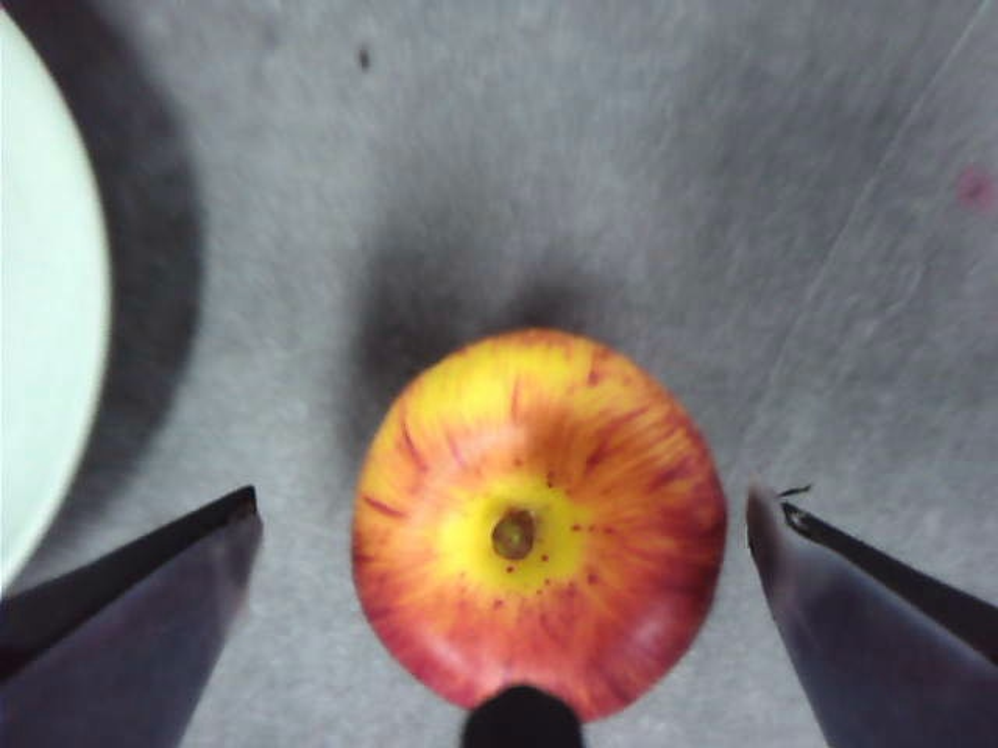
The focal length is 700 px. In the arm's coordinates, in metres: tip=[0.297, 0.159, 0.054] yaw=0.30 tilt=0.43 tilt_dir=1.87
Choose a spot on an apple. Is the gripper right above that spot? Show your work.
Apple: at (540, 522)
Spot straight below the gripper: (510, 507)
Offset right in the picture ≈ 0.005 m
Offset up in the picture ≈ -0.001 m
Picture right, in the arm's axes = (cos(yaw), sin(yaw)) = (cos(0.30), sin(0.30)) = (0.955, 0.296)
Picture up, in the arm's axes = (-sin(yaw), cos(yaw)) = (-0.296, 0.955)
Move = offset right × picture right + offset up × picture up = 0.005 × (0.955, 0.296) + (-0.001) × (-0.296, 0.955) = (0.005, 0.001) m
New position = tip + move = (0.297, 0.159) + (0.005, 0.001) = (0.302, 0.160) m
Length of the move = √(0.005² + 0.001²) = 0.005 m
Lined up (within 0.02 m)? 0.005 < 0.02, so yes
